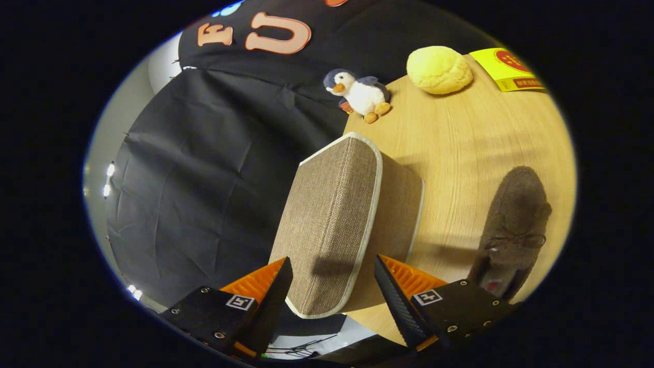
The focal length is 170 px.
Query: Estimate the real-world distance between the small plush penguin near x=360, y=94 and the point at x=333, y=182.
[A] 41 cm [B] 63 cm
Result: A
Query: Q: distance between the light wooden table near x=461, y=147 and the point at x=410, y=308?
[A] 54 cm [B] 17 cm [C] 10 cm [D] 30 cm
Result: D
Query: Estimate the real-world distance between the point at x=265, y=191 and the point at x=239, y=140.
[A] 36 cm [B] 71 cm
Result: A
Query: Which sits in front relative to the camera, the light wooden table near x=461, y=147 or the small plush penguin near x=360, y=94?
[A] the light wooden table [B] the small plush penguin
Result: A
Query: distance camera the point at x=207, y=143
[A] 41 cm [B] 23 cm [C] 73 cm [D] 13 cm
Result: C
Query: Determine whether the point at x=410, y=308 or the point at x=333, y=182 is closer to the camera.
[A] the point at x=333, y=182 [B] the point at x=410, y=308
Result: B
